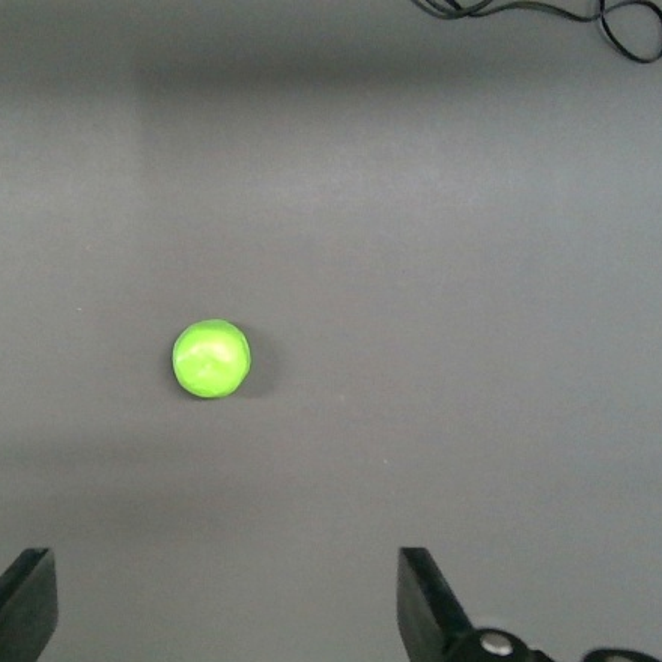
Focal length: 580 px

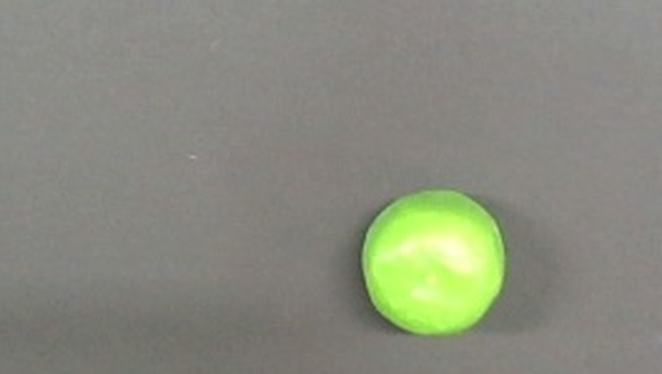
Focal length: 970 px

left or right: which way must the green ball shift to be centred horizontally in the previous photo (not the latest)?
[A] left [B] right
B

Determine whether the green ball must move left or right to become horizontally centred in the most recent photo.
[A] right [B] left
B

